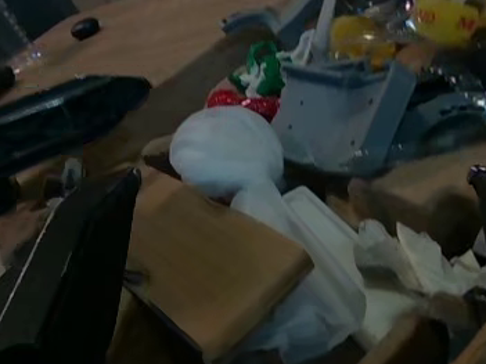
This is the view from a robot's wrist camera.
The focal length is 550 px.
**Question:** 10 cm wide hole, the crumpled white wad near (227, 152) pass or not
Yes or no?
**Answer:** Yes.

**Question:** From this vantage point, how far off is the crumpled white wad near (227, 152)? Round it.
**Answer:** About 0.21 m.

